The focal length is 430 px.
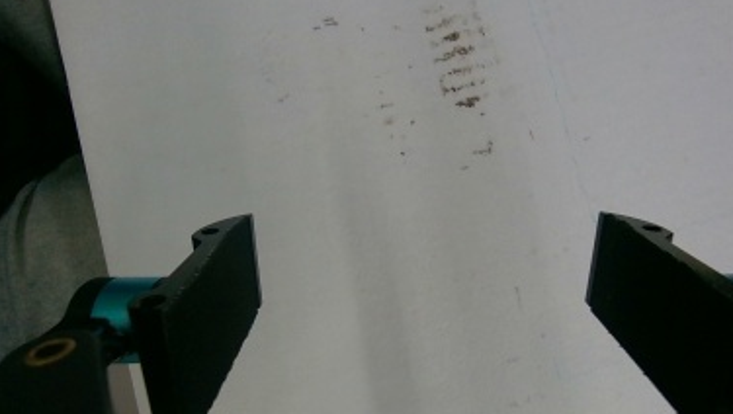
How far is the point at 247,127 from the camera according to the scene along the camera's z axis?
0.864 feet

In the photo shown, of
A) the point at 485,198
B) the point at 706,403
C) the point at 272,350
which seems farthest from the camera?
the point at 485,198

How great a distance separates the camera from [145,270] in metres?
0.250

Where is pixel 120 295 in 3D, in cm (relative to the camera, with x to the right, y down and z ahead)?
(-4.4, 1.6, 7.6)

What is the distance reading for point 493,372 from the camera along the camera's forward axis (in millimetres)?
260

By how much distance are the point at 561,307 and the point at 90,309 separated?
0.264m

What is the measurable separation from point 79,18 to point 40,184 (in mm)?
154

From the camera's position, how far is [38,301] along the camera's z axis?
0.316 meters

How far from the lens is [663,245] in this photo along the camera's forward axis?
0.261 feet

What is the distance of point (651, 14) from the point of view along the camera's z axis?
294 mm

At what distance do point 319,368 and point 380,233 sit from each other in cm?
8.8

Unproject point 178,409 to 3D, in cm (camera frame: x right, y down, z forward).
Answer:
(-3.0, 3.2, 6.7)

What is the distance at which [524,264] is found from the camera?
268mm

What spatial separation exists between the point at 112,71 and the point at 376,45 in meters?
0.163

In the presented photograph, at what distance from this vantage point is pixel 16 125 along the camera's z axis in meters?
0.342

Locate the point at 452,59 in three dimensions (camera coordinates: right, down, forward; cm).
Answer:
(5.7, -9.7, 27.8)

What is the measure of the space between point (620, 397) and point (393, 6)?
0.292 metres

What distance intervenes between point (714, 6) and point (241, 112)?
341 millimetres

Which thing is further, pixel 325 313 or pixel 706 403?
pixel 325 313

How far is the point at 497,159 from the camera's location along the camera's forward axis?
27.4cm

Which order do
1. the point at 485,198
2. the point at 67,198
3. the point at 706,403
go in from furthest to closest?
the point at 67,198 → the point at 485,198 → the point at 706,403

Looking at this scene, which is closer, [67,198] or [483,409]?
[483,409]
